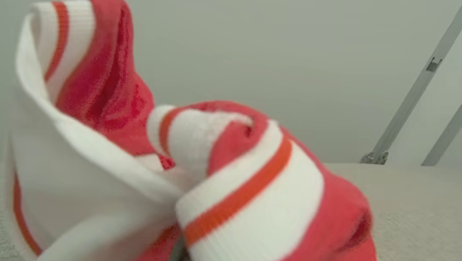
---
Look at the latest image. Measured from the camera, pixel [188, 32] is 26.7 inches away.
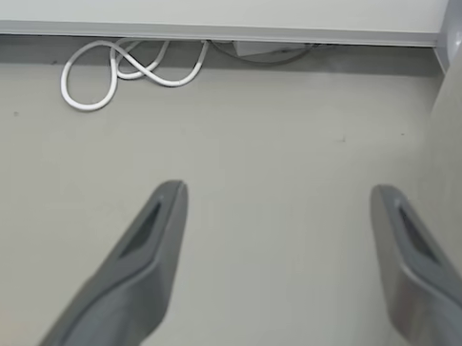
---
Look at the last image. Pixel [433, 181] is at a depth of 11.8 inches.
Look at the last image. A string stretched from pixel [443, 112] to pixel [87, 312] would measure 11.3 inches.
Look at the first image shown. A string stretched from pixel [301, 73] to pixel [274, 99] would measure 3.0 inches.
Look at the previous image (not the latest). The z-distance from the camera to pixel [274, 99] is 34.6 inches.
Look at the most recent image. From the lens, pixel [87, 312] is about 2.9 inches away.
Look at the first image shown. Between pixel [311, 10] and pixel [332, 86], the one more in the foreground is pixel [311, 10].
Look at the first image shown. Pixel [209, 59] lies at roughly 28.7 inches from the camera.
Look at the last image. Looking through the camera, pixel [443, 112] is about 11.8 inches away.
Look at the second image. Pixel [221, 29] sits 24.6 inches from the camera.
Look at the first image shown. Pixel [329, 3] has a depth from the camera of 32.7 inches.
